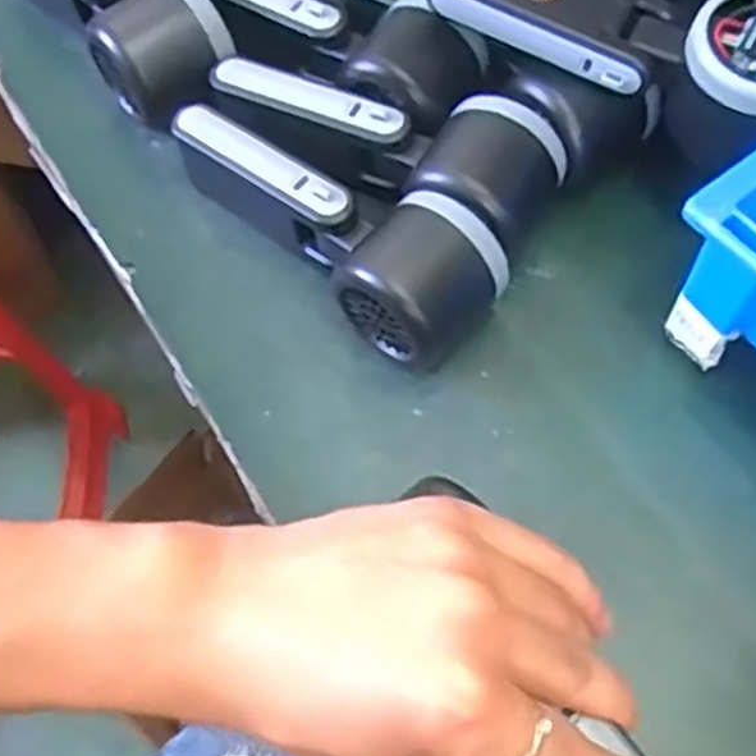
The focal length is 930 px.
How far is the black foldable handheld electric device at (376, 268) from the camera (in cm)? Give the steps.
Edge pixels: (196, 105), (461, 347)
Actual size ≈ 16.1 cm
Size in pixels = sqrt((461 - 196)^2 + (347 - 105)^2) = 359 px
Depth = focal length * actual size / size in pixels = 930 * 16.1 / 359 = 41.7 cm
